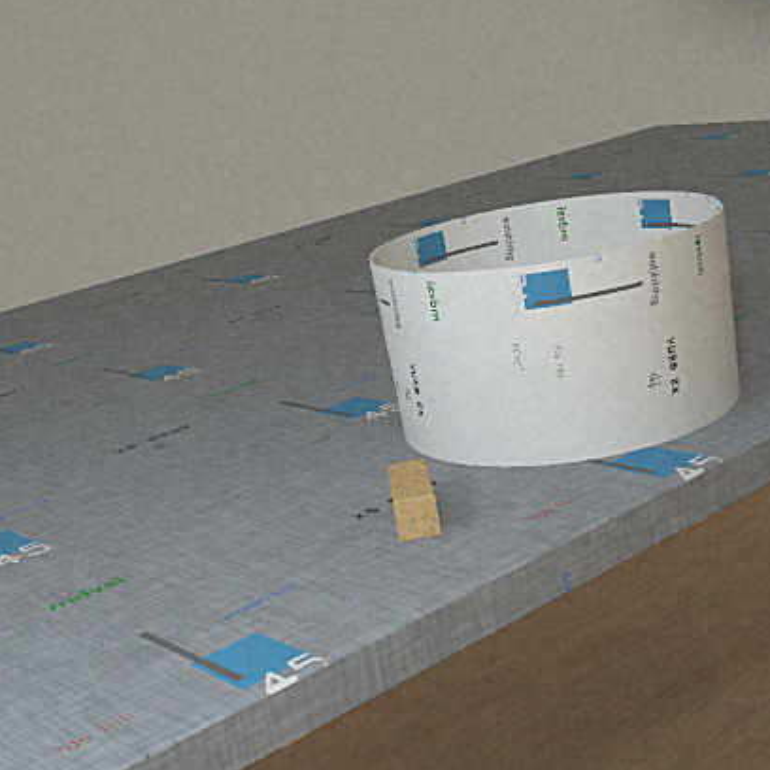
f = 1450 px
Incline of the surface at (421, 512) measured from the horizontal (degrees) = 90°
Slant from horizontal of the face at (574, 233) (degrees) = 89°
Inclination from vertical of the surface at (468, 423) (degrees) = 1°
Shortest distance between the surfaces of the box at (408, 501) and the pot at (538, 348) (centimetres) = 5.0 cm
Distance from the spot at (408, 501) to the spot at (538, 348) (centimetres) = 13.2 cm
